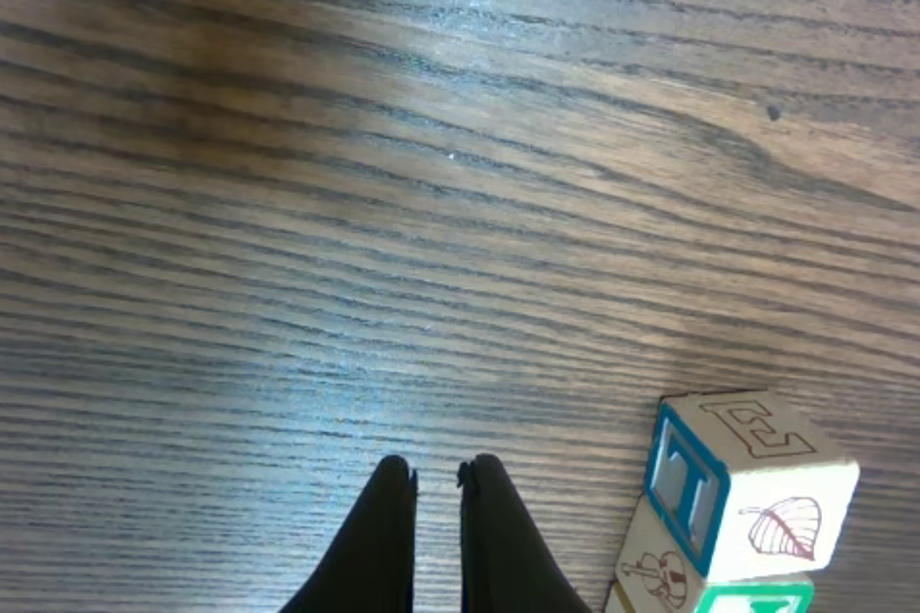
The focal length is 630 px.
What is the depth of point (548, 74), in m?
0.120
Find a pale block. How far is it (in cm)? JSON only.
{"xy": [751, 477], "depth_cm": 12.7}
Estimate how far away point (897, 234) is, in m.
0.147
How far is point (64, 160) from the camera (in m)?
0.112
